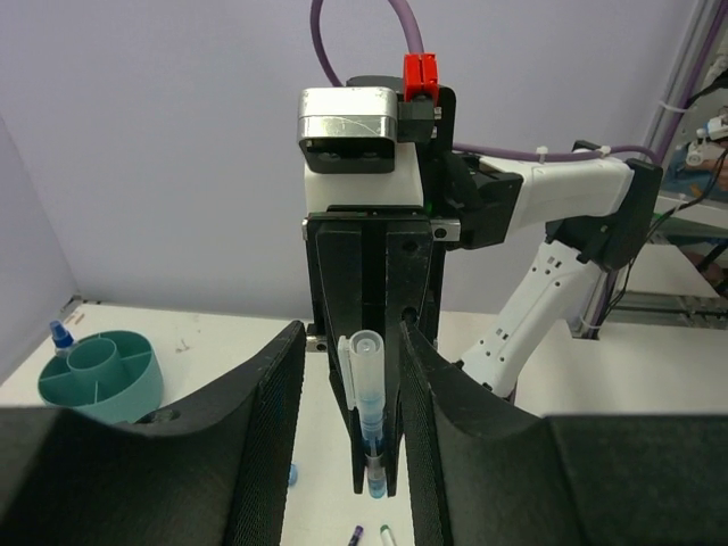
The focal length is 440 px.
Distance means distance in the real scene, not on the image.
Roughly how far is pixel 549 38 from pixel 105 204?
792mm

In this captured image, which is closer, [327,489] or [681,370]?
[327,489]

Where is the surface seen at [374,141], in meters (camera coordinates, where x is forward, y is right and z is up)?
(0.182, 0.002, 0.055)

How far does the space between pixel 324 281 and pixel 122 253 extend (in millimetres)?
814

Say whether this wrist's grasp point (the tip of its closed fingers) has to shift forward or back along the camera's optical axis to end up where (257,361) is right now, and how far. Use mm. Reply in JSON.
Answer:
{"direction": "back", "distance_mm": 41}

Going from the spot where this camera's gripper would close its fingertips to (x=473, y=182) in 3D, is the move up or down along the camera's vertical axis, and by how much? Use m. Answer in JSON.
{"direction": "up", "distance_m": 0.090}

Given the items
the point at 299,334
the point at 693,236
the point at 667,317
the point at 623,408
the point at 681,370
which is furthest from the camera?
the point at 693,236

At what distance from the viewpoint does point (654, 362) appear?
791 millimetres

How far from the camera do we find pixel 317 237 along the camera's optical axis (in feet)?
0.680

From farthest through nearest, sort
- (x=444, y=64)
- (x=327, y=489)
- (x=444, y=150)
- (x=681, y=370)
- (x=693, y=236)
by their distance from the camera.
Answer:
(x=693, y=236) > (x=681, y=370) > (x=444, y=64) > (x=327, y=489) > (x=444, y=150)

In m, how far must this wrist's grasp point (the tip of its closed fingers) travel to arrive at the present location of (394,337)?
0.066

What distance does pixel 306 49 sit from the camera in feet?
2.091

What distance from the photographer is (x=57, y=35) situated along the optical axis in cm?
66.1

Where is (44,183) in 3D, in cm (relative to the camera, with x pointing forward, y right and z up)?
(80.5, -59.9, 17.0)

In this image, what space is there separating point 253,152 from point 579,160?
0.517 metres

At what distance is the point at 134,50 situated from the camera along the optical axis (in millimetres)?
662

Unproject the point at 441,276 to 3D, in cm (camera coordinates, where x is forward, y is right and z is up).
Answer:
(24.6, 3.9, 0.0)

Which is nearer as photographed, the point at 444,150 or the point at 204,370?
the point at 444,150

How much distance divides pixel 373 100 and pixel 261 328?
0.718 metres

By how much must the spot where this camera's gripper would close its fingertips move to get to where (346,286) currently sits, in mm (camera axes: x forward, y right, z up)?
(63, -4, 20)

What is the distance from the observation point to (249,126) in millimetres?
710

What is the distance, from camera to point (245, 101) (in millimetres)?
688

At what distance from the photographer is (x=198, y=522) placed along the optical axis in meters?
0.063

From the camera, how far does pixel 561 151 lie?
2.248ft

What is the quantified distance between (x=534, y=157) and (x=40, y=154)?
0.828 meters

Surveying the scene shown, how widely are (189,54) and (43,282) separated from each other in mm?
533

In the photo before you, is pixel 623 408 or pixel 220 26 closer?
pixel 220 26
